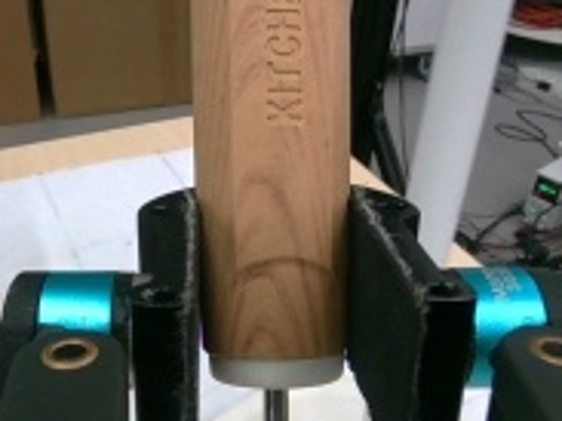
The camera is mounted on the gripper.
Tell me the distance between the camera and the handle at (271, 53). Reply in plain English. Close to 9.4cm.
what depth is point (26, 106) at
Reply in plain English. It's about 203.6cm away.
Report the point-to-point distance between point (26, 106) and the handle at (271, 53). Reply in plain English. The distance is about 212.6cm.
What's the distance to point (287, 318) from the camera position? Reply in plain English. Close to 9.6cm.
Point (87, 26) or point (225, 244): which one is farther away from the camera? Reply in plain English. Point (87, 26) is the more distant one.
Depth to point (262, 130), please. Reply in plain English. Point (262, 130) sits about 9.4cm away.
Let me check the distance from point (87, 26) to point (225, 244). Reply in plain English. It comes to 205.6cm.
